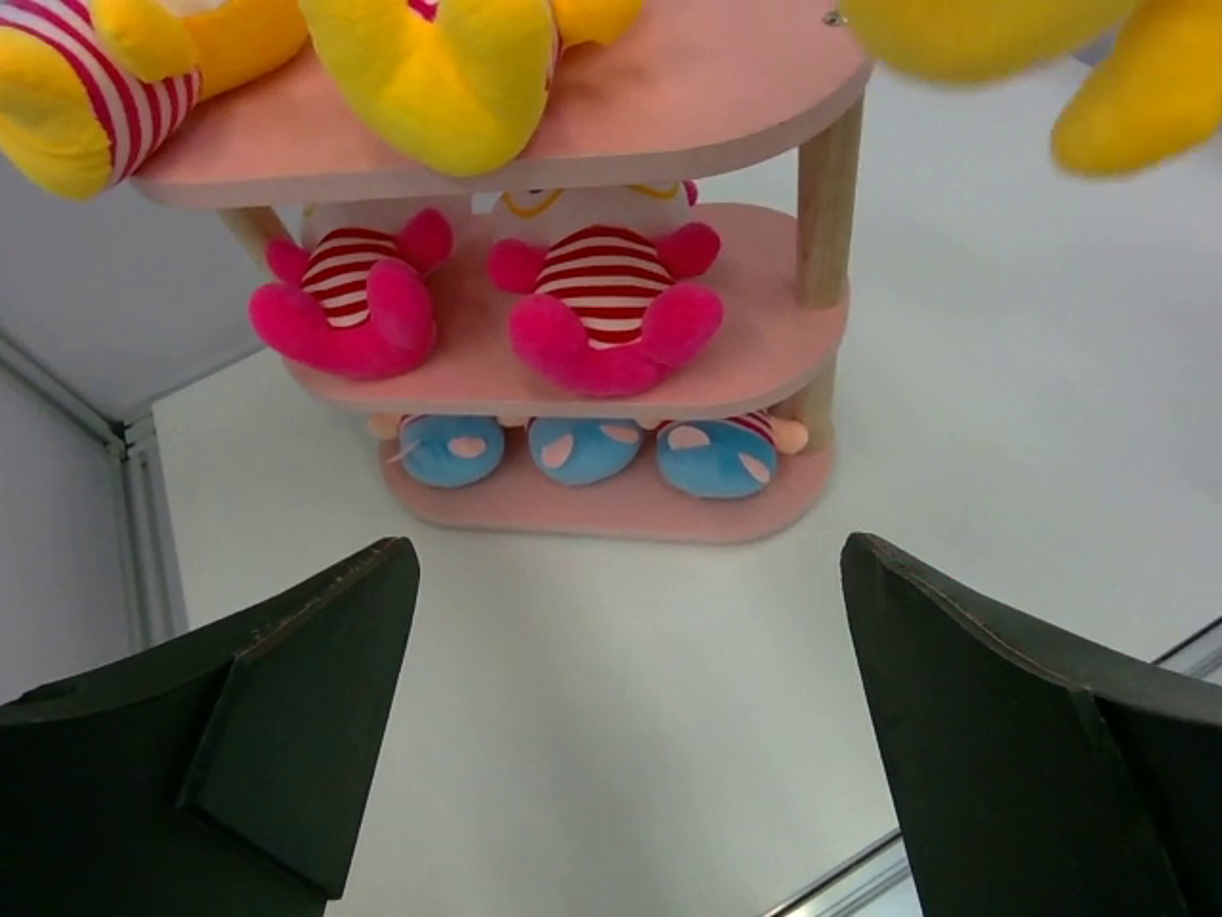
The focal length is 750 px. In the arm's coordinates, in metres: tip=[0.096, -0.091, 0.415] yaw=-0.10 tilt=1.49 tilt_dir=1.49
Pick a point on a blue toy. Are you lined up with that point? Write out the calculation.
Blue toy: pixel (575, 449)
Going straight down, the gripper lands at: (744, 853)
Gap right in the picture ≈ -0.100 m
Gap up in the picture ≈ 0.263 m
Picture right, in the arm's axes = (cos(yaw), sin(yaw)) = (cos(-0.10), sin(-0.10)) = (0.995, -0.100)
Picture up, in the arm's axes = (-sin(yaw), cos(yaw)) = (0.100, 0.995)
Move = gap right × picture right + gap up × picture up = -0.100 × (0.995, -0.100) + 0.263 × (0.100, 0.995) = (-0.073, 0.272) m
New position = tip + move = (0.096, -0.091) + (-0.073, 0.272) = (0.023, 0.181) m
Distance to move = √((-0.073)² + 0.272²) = 0.282 m
Lined up (within 0.02 m)? 0.282 ≥ 0.02, so no
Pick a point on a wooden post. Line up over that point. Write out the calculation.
Wooden post: pixel (825, 157)
Going straight down, the gripper lands at: (744, 853)
Gap right in the picture ≈ 0.081 m
Gap up in the picture ≈ 0.265 m
Picture right, in the arm's axes = (cos(yaw), sin(yaw)) = (cos(-0.10), sin(-0.10)) = (0.995, -0.100)
Picture up, in the arm's axes = (-sin(yaw), cos(yaw)) = (0.100, 0.995)
Move = gap right × picture right + gap up × picture up = 0.081 × (0.995, -0.100) + 0.265 × (0.100, 0.995) = (0.107, 0.256) m
New position = tip + move = (0.096, -0.091) + (0.107, 0.256) = (0.203, 0.165) m
Distance to move = √(0.107² + 0.256²) = 0.277 m
Lined up before the move (within 0.02 m)? 0.277 ≥ 0.02, so no
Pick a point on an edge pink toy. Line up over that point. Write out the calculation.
Edge pink toy: pixel (613, 316)
Going straight down, the gripper lands at: (744, 853)
Gap right in the picture ≈ -0.036 m
Gap up in the picture ≈ 0.228 m
Picture right, in the arm's axes = (cos(yaw), sin(yaw)) = (cos(-0.10), sin(-0.10)) = (0.995, -0.100)
Picture up, in the arm's axes = (-sin(yaw), cos(yaw)) = (0.100, 0.995)
Move = gap right × picture right + gap up × picture up = -0.036 × (0.995, -0.100) + 0.228 × (0.100, 0.995) = (-0.013, 0.230) m
New position = tip + move = (0.096, -0.091) + (-0.013, 0.230) = (0.083, 0.139) m
Distance to move = √((-0.013)² + 0.230²) = 0.230 m
Lined up before the move (within 0.02 m)? 0.230 ≥ 0.02, so no
